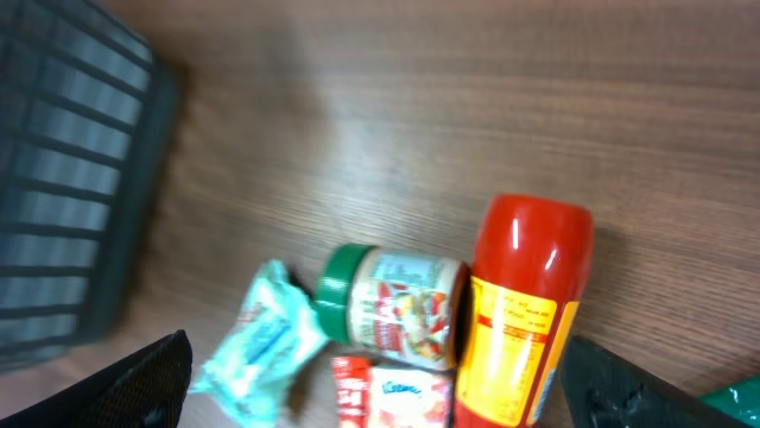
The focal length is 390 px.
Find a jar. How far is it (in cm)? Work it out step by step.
Pixel: (388, 290)
Edge pixels: (381, 354), (399, 250)
Size in pixels = √((399 - 381)² + (354 - 250)²) = 106 px
Physical size ≈ 6.2 cm
Depth = focal length · physical size / size in pixels = 390 · 6.2 / 106 = 22.8 cm
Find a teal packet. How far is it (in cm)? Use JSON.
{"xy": [276, 338], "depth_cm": 28.6}
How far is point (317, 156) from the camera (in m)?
0.339
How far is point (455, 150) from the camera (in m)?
0.289
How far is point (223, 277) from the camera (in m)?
0.356
